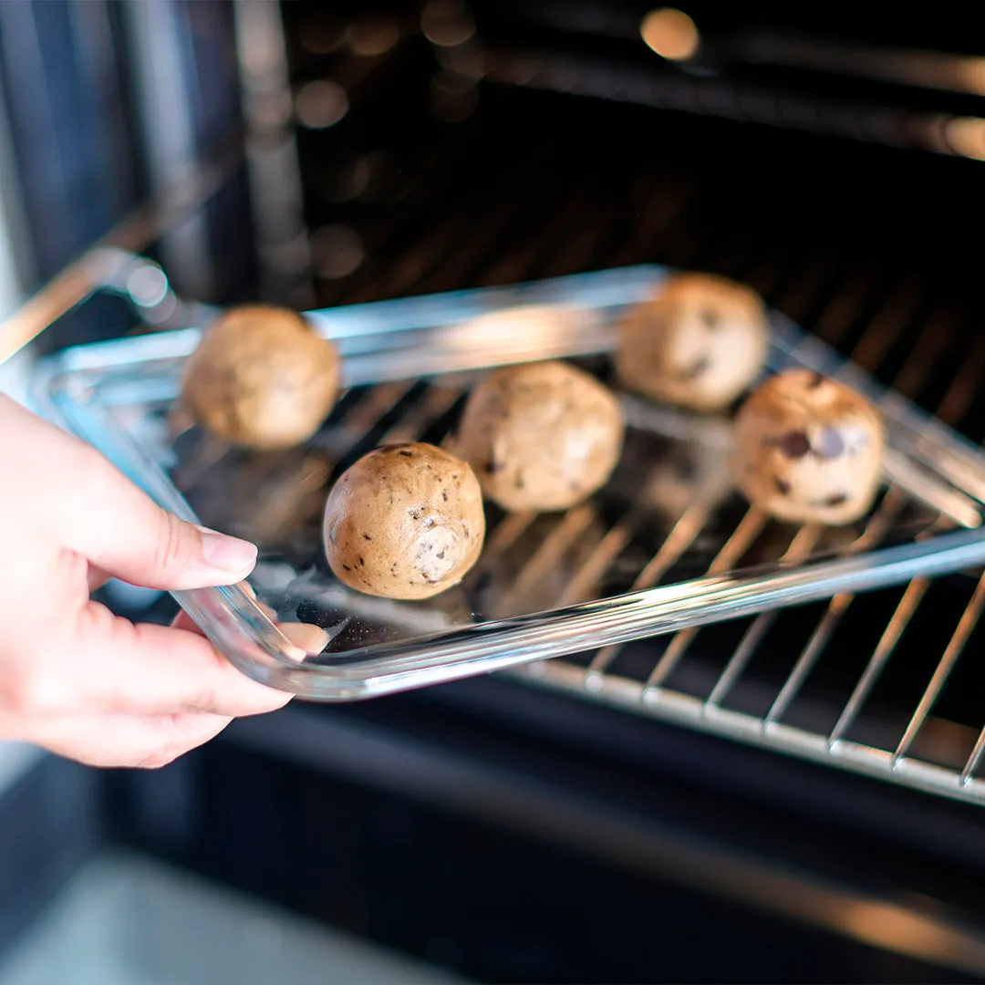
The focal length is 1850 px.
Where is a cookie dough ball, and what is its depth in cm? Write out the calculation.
Pixel: (541, 435)
Edge pixels: (456, 443), (622, 430)
Apparent size = √((622 - 456)² + (443 - 430)²) = 167 px
Actual size ≈ 4.7 cm
Depth = focal length · actual size / apparent size = 1850 · 4.7 / 167 = 52.1 cm
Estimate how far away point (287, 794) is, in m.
0.597
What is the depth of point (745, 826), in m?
0.533
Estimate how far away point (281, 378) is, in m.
0.541
